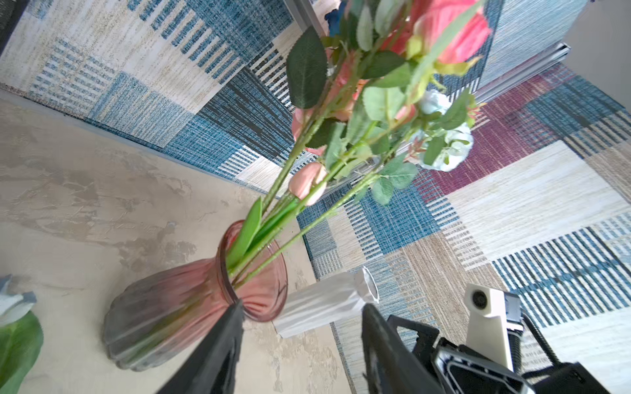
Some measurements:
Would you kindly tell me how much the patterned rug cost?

Sorry, the photo can't show that

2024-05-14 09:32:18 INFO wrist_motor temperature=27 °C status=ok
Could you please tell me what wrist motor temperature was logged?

The logged wrist motor temperature was 27 °C.

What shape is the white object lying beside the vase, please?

It is roughly cylindrical, with a round end.

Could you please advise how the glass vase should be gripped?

Gently, keeping it upright

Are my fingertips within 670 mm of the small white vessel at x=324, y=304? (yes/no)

Yes.

